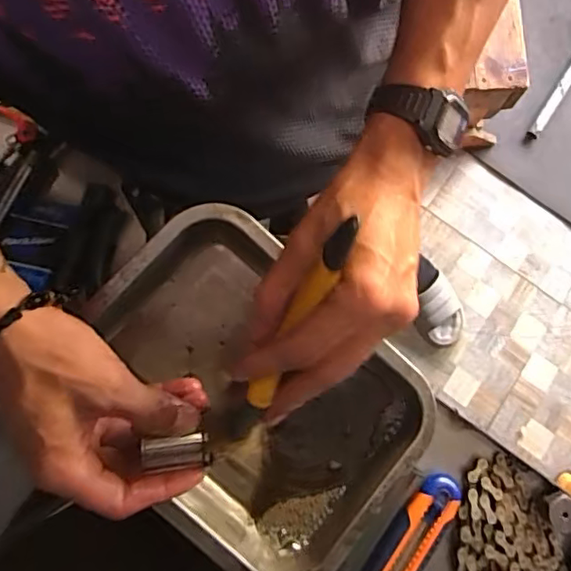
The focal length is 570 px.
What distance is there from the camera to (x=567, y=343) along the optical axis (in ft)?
4.463

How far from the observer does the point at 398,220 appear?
31.7cm

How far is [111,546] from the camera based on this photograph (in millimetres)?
504

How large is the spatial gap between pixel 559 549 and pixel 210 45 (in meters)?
0.455

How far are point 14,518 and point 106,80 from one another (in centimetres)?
35.0

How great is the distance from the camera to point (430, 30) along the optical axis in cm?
31.1

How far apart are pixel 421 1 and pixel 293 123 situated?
0.140 m

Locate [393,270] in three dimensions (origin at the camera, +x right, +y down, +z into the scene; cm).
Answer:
(6.0, -1.0, 30.7)

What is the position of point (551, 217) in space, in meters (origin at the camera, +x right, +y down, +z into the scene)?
(0.682, -0.174, 1.367)

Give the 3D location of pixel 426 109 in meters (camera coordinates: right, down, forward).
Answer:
(0.082, -0.102, 0.310)

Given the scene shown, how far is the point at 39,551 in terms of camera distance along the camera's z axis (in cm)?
49.9

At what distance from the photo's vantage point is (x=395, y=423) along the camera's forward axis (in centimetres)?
47.5

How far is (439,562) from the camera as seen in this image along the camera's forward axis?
0.488 meters

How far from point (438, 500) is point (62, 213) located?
38.9 centimetres

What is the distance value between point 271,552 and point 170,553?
3.27 inches

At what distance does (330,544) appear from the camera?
18.49 inches

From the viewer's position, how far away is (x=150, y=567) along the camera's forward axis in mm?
501
